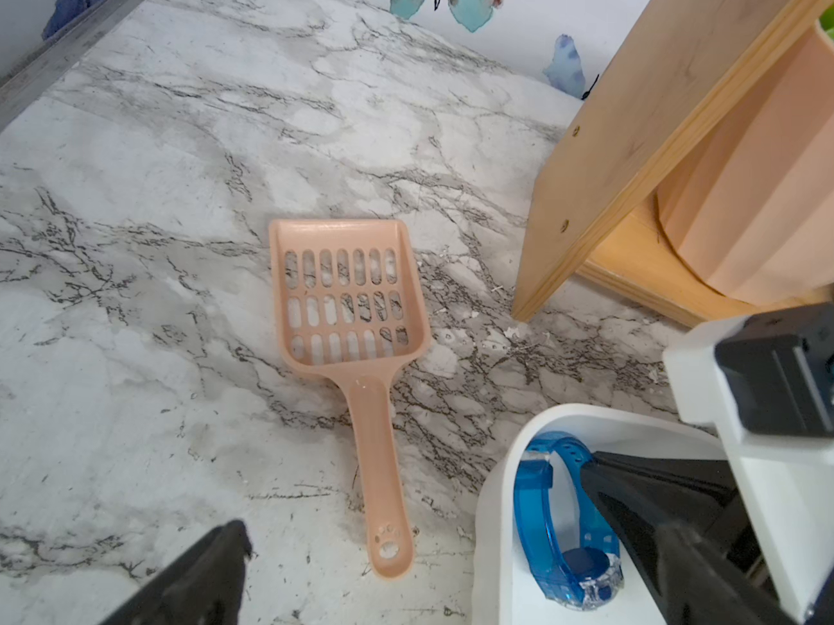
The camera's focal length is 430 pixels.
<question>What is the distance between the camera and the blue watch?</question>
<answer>0.205 m</answer>
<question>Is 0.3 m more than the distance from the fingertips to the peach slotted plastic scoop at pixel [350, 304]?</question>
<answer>yes</answer>
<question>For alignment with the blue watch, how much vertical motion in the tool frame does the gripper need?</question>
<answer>0.113 m down</answer>
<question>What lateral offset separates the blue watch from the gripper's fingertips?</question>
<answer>0.061 m right</answer>
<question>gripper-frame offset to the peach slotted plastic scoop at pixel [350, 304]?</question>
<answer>0.063 m left, 0.039 m down, 0.187 m forward</answer>
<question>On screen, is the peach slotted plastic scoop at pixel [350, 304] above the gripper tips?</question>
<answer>yes</answer>
